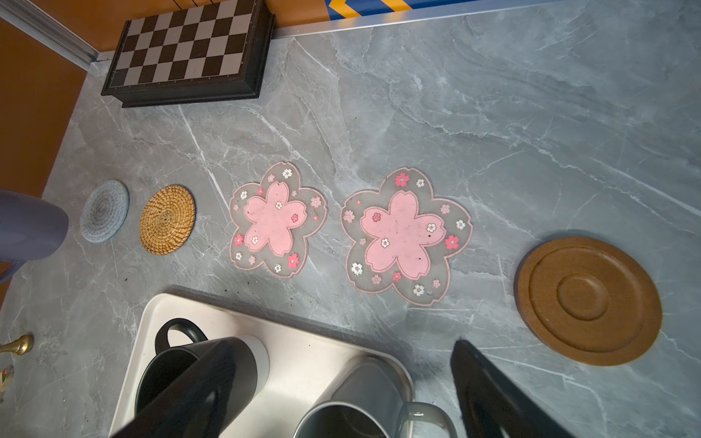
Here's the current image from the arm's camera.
how far is the brown coaster located at 585,292 off the gripper centerline, left or right (mm)? Positive means right. -> +237
After a 60 millimetres push forward along its pointing axis, is the end effector still shy of the brown coaster located at 585,292? Answer yes or no. -> yes
